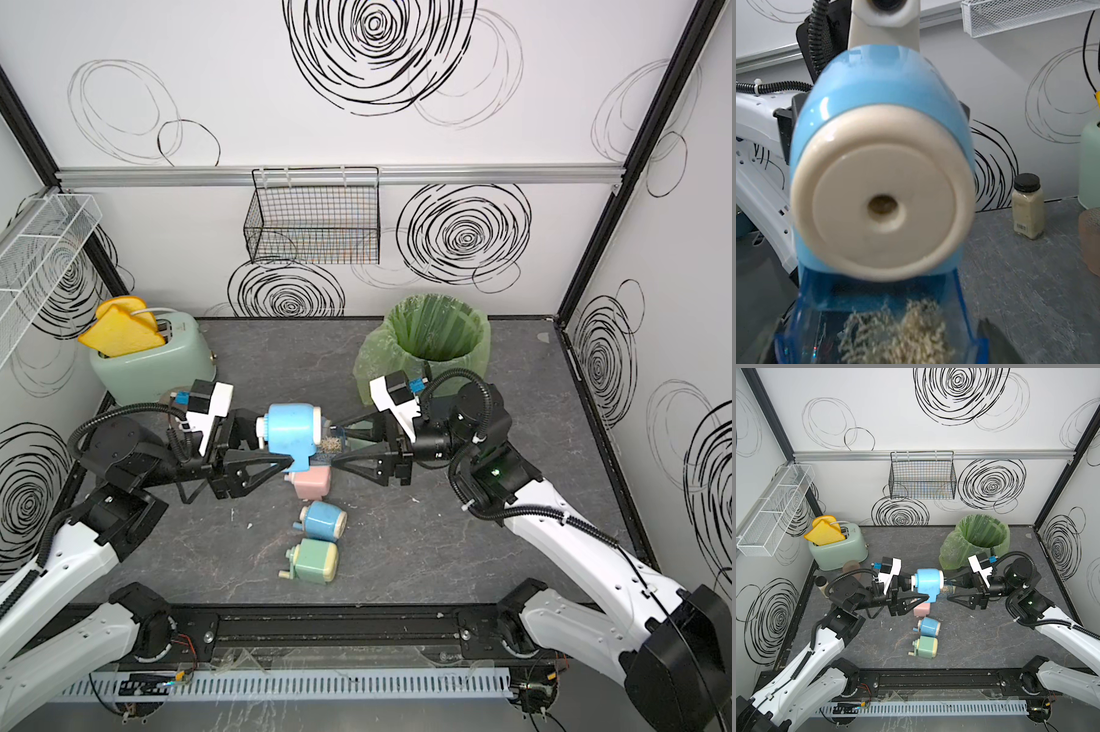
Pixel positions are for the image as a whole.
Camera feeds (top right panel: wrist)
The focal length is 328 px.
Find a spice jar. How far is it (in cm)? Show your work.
Location: (1029, 212)
Endpoints: (1026, 172), (1030, 239)
Size in pixels = √((1030 - 1026)² + (239 - 172)²) = 67 px
Real size ≈ 11.5 cm
Depth = focal length × real size / size in pixels = 328 × 11.5 / 67 = 56.3 cm
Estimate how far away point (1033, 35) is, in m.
0.632
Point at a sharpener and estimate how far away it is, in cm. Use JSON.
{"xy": [879, 146], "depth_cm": 7.8}
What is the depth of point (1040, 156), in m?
0.725
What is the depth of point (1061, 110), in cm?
68.3
